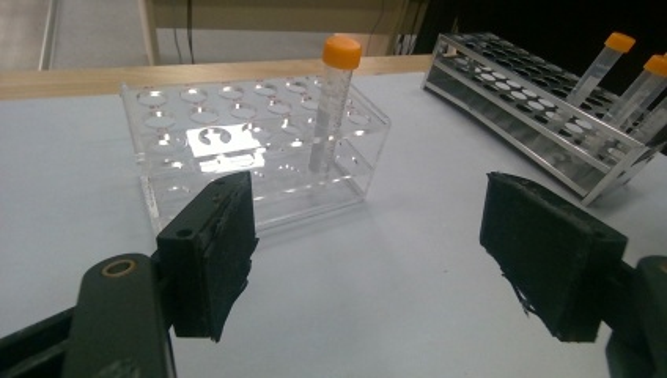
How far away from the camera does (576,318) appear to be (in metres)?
0.07

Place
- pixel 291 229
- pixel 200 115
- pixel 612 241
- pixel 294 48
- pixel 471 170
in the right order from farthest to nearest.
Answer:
pixel 294 48, pixel 471 170, pixel 291 229, pixel 200 115, pixel 612 241

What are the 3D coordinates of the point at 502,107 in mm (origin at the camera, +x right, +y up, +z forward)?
(188, 90, 378)

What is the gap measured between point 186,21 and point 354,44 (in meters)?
1.39

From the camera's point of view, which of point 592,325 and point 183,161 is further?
point 183,161

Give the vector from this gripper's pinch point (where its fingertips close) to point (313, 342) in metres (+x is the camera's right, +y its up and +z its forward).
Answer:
(-0.020, -0.081, 0.073)

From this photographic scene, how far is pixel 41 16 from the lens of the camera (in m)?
1.94

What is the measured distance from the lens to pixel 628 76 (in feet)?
2.92

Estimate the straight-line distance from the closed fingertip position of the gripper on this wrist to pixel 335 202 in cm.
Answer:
15.8

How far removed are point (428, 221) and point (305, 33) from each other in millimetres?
2571

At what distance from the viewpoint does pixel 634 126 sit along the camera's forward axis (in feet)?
1.03

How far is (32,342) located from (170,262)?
23mm

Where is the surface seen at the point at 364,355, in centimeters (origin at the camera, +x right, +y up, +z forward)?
(1.7, -9.0, 18.4)

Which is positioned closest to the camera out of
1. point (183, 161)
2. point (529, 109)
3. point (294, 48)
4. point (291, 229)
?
point (183, 161)

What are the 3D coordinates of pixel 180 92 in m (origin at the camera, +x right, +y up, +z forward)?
(-0.097, 0.061, 0.215)

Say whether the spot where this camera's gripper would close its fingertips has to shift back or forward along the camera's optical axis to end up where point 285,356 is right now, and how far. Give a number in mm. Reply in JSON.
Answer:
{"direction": "forward", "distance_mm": 65}

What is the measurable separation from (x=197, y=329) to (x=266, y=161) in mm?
147

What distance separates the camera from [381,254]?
0.786 feet

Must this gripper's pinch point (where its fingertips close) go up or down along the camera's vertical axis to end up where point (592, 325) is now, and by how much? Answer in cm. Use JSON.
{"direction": "down", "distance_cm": 2.7}

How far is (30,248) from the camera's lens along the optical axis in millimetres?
195

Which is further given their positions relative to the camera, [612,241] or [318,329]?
[318,329]

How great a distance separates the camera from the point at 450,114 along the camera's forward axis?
0.42 meters

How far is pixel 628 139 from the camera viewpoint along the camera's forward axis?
29.2cm

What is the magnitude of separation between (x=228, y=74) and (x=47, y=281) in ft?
1.05

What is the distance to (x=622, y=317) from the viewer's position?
0.07 meters

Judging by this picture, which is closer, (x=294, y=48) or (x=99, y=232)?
(x=99, y=232)

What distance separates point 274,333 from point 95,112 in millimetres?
255
